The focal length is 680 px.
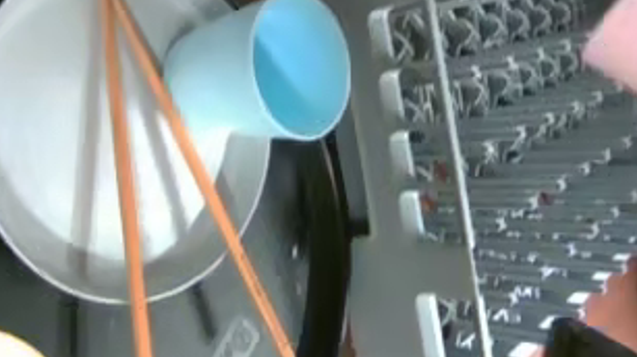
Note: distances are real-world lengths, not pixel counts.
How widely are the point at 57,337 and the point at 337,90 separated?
19.2cm

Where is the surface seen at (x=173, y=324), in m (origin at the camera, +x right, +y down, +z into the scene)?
(-0.083, 0.083, 0.384)

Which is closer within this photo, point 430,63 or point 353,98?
point 430,63

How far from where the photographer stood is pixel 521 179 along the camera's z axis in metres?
0.604

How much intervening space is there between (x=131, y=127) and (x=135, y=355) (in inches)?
4.88

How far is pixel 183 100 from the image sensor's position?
14.50 inches

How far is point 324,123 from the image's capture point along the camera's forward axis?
0.354 m

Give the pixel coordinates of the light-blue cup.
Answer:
(270, 67)

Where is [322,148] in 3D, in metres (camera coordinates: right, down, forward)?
(0.002, -0.021, 0.459)

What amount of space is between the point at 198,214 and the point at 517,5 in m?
0.445

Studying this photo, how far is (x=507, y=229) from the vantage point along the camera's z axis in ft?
2.170

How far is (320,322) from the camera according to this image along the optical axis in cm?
46.7

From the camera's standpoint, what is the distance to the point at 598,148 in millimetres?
706

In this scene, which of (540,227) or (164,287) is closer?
(164,287)

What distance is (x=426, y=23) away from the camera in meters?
0.416

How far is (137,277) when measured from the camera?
0.337 metres

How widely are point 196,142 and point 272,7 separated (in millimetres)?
100

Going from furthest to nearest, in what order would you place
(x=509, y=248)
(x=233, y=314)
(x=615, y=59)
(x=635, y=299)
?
(x=635, y=299) > (x=509, y=248) > (x=233, y=314) > (x=615, y=59)
